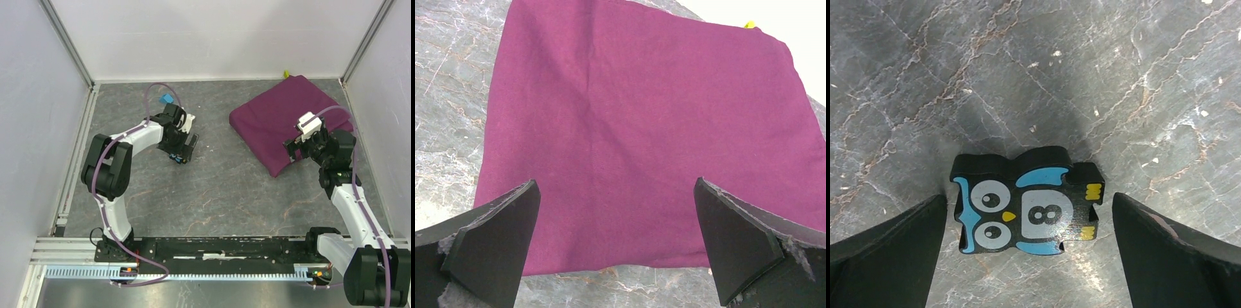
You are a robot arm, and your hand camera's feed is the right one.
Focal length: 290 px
Operator: Where along the depth axis is the owl toy seen at column 1027, row 211, counting from the camera?
Robot: Along the camera's viewing axis, the owl toy seen at column 1027, row 211 is 0.136 m out.
